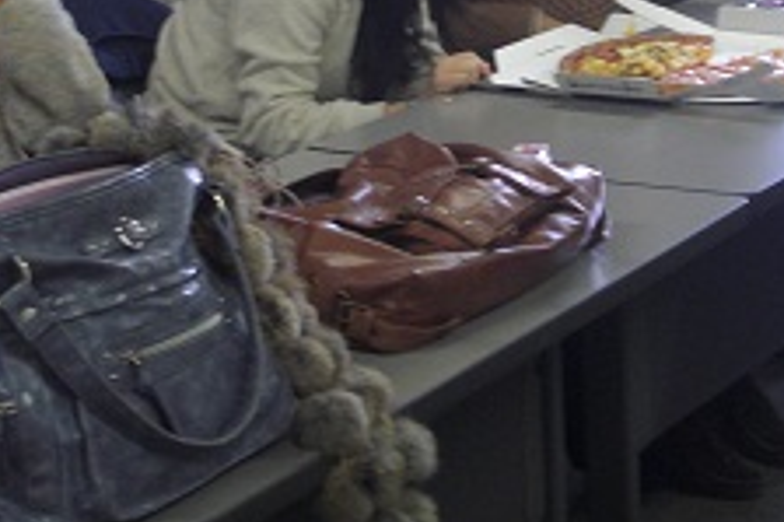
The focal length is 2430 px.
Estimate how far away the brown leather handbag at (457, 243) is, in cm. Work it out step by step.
Opposite edges: (317, 310), (599, 172)
Physical size: about 31.2 cm
Size in pixels = sqrt((599 - 317)^2 + (310 - 172)^2) = 314 px
Depth = focal length * physical size / size in pixels = 2430 * 31.2 / 314 = 241.5 cm
